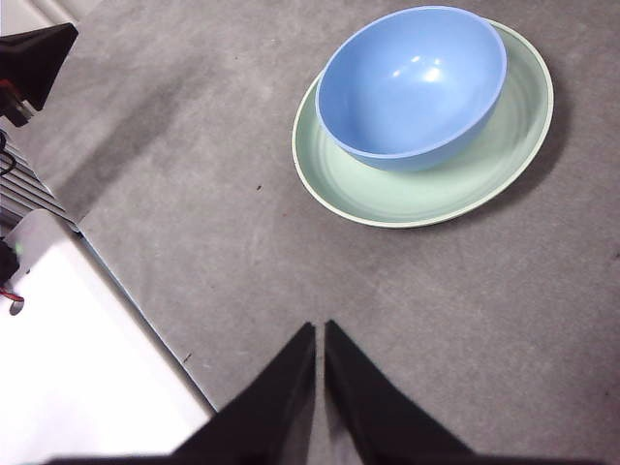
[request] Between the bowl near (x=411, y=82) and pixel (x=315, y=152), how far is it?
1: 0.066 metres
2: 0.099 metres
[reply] 2: 0.099 metres
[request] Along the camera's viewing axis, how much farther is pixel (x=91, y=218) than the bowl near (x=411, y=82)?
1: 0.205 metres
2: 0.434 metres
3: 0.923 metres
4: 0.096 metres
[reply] 4: 0.096 metres
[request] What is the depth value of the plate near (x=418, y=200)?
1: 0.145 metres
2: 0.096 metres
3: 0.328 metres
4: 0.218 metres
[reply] 3: 0.328 metres
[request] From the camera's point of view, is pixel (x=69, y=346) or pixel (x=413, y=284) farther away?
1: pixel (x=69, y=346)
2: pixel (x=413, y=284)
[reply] 1: pixel (x=69, y=346)
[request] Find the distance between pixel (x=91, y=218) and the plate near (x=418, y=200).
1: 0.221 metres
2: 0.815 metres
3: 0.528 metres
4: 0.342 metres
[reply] 4: 0.342 metres
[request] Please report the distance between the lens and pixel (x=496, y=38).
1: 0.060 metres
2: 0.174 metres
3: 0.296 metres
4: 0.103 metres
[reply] 3: 0.296 metres
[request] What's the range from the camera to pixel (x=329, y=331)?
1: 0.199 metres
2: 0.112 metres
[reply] 2: 0.112 metres
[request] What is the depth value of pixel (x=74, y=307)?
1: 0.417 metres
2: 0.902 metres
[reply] 1: 0.417 metres
